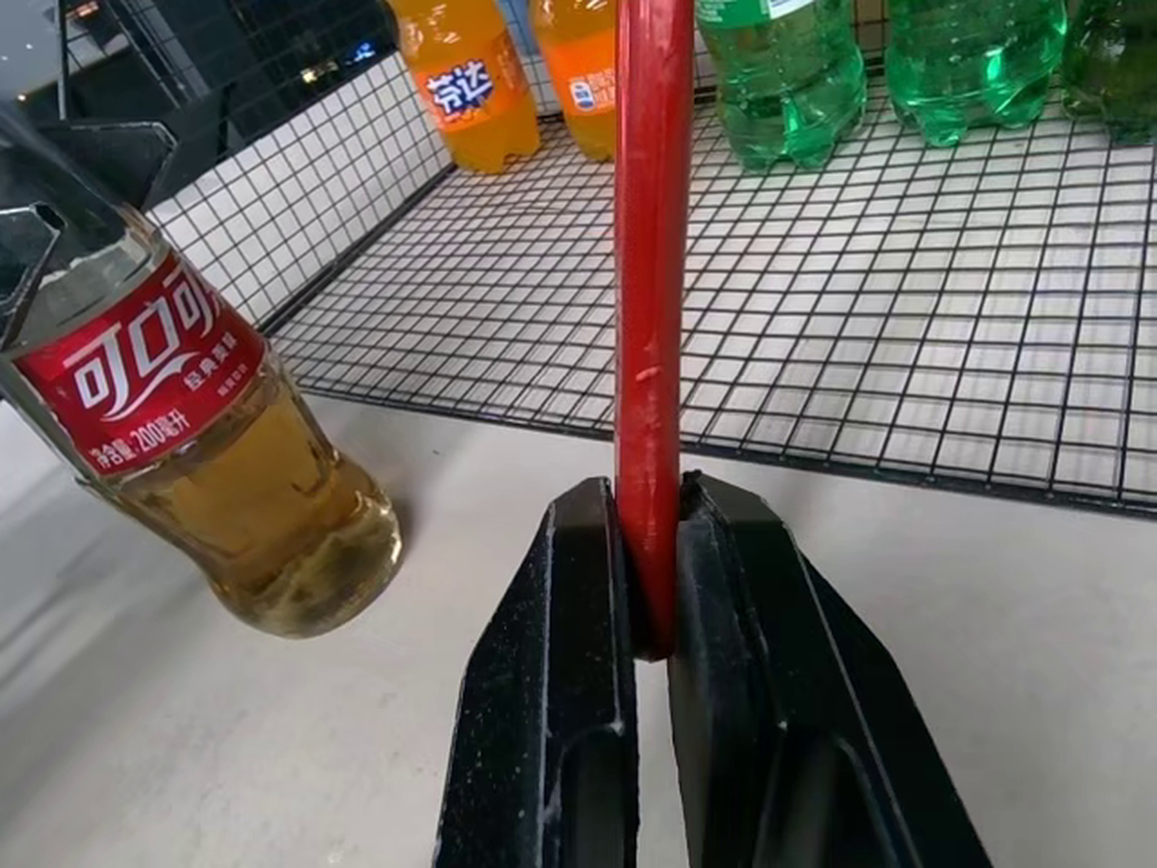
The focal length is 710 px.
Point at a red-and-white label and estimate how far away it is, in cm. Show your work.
Pixel: (138, 380)
Edges: (63, 427), (233, 310)
Size in the image = √((233 − 63)² + (427 − 310)²) = 206 px
Real size ≈ 4.7 cm
Depth = focal length × real size / size in the image = 710 × 4.7 / 206 = 16.2 cm
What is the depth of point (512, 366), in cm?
27.4
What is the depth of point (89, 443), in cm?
16.1
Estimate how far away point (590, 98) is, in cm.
34.9
